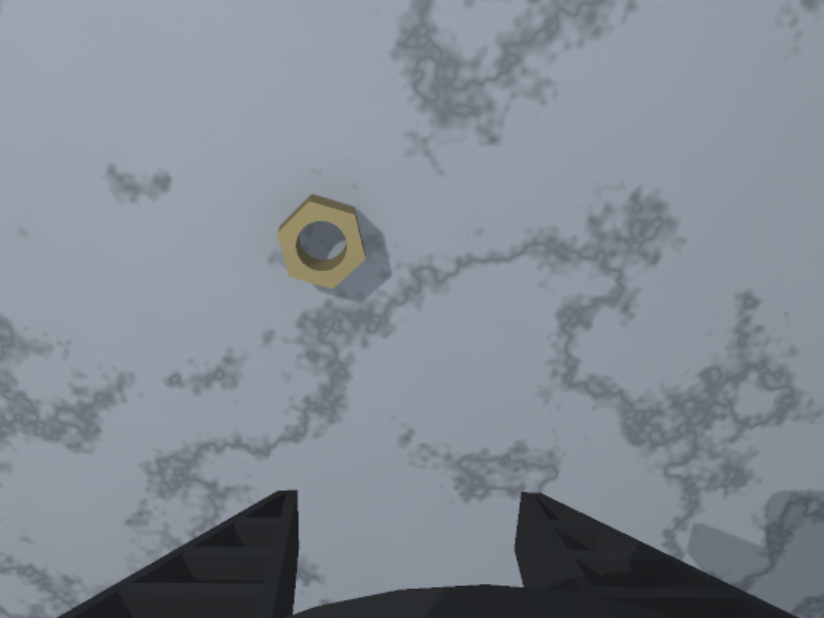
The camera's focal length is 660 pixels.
Is the gripper to the left of the nut in the image? Return JSON. -> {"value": false}
Relative move from jaws to the surface at (633, 84) (centimetres)? Return JSON. Use signs: + is right and up and forward. -> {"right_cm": 7.8, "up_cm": 7.1, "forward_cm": 12.7}
Depth of the nut from the viewer (centimetres)? Return JSON. -> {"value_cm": 22.0}
Find: distance between gripper tips and the surface at (27, 510). Give it in centimetres. Return JSON. -> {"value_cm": 21.3}
